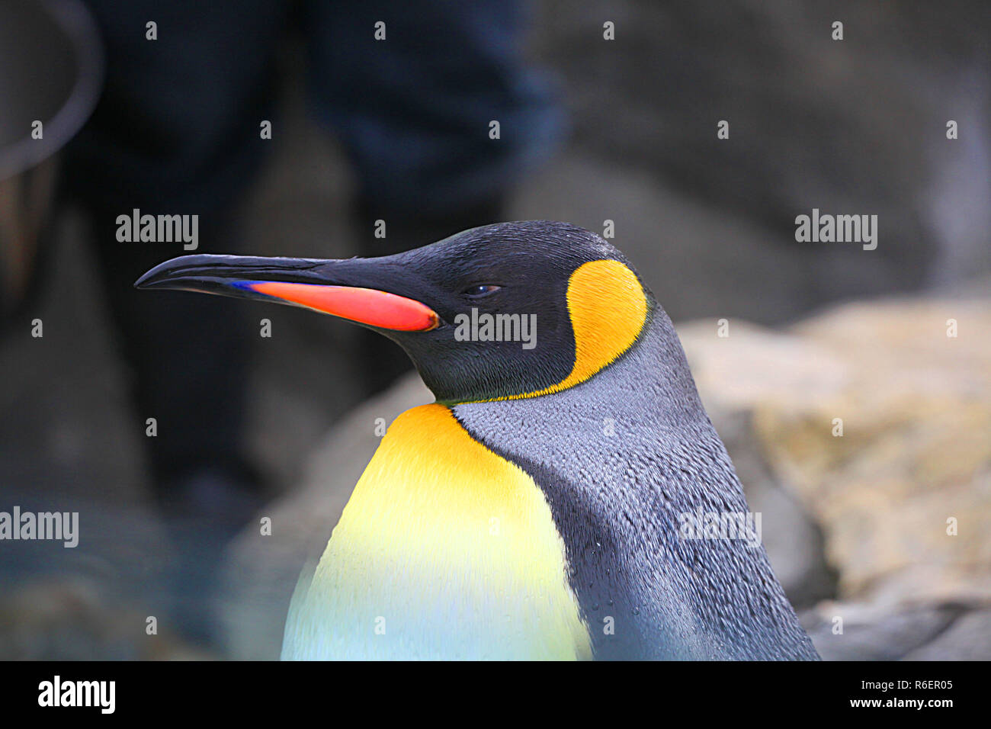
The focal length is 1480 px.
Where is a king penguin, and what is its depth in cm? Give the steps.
Pixel: (522, 464)
Endpoints: (185, 256), (815, 658)
Span in the image = √((815 - 185)² + (658 - 256)²) = 747 px
True span ≈ 32.0 cm
Depth = focal length · true span / span in the image = 1480 · 32.0 / 747 = 63.4 cm
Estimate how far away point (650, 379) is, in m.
0.64
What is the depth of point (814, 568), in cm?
90.9
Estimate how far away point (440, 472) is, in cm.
64.2
